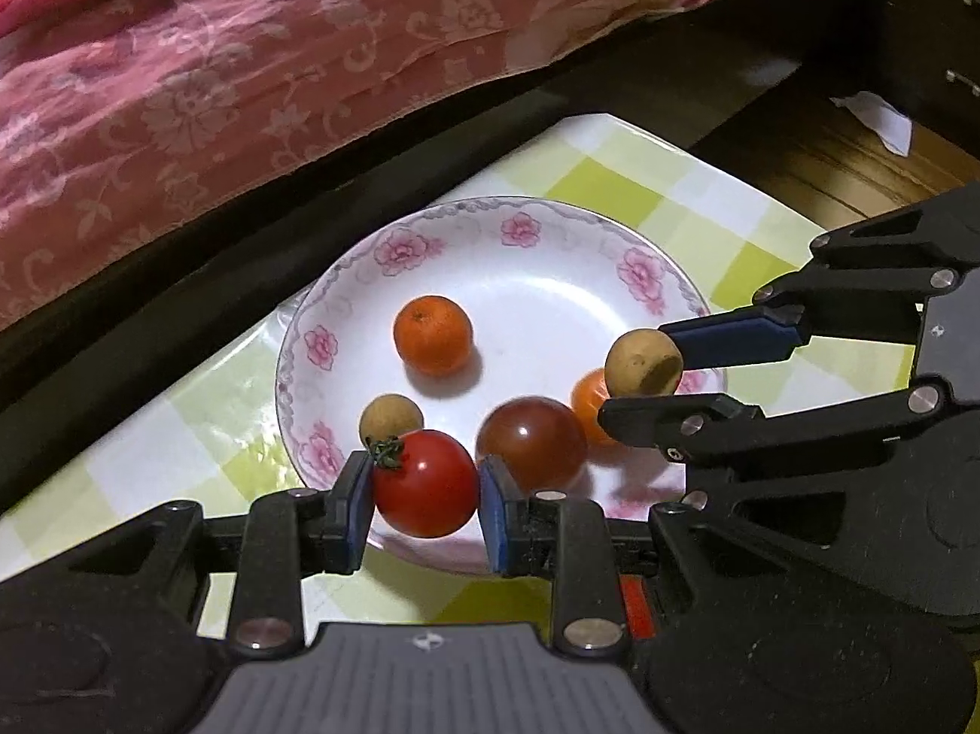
In the frame, which way do you look from the plate at (549,280) to find the dark brownish tomato at (537,433): down or up?
Down
Answer farther or closer: relative to the camera, which way must the dark brownish tomato at (537,433) move to reach the plate at (549,280)?
Farther
Fingers open to 6 cm. Is the orange at (432,332) narrow enough for them? Reply YES or NO.
YES
